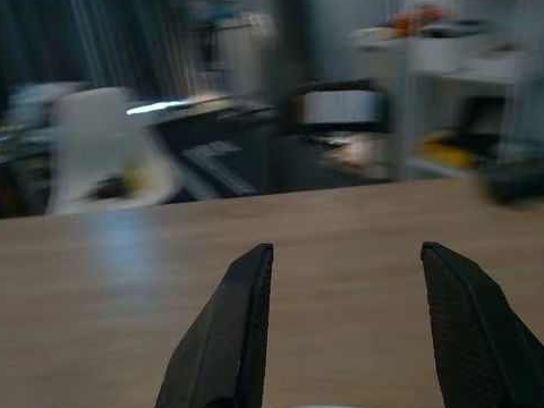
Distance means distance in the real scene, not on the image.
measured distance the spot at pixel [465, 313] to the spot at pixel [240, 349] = 4.0 cm.
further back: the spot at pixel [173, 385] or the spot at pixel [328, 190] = The spot at pixel [328, 190].
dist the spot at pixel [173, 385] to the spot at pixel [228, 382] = 0.9 cm.
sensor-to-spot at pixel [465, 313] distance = 7.9 cm.
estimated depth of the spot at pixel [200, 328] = 7.8 cm.
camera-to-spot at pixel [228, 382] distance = 6.7 cm.
